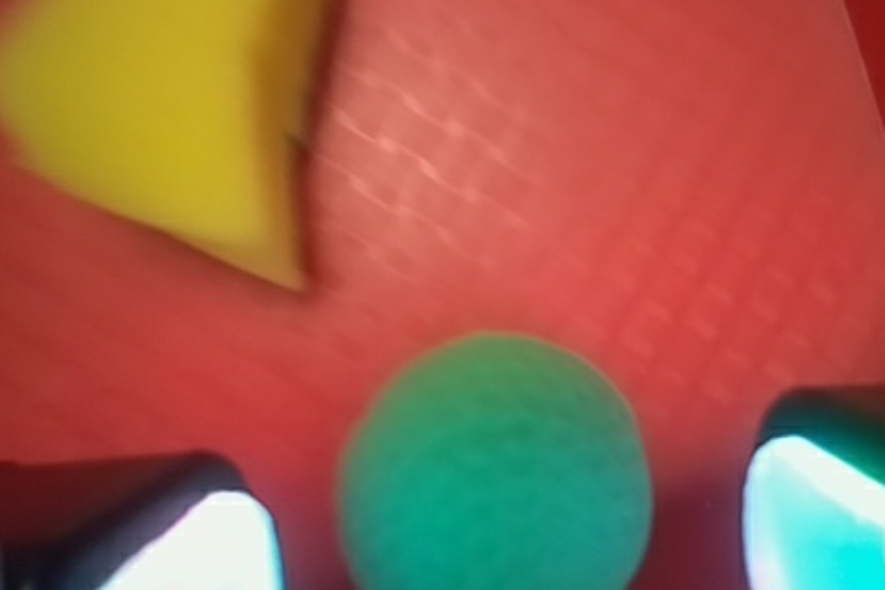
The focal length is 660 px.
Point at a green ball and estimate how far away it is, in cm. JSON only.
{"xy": [497, 507], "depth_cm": 7.6}
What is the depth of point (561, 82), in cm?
11.3
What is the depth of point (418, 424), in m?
0.08
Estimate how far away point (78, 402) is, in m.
0.10
